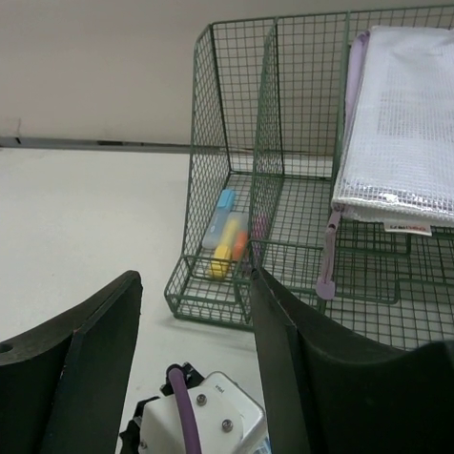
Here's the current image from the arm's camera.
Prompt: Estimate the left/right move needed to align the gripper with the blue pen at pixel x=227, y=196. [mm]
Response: right by 36

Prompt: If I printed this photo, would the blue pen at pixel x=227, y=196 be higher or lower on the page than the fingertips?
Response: higher

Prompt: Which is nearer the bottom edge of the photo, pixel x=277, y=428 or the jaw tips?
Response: pixel x=277, y=428

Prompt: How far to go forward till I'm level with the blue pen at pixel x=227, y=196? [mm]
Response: 331

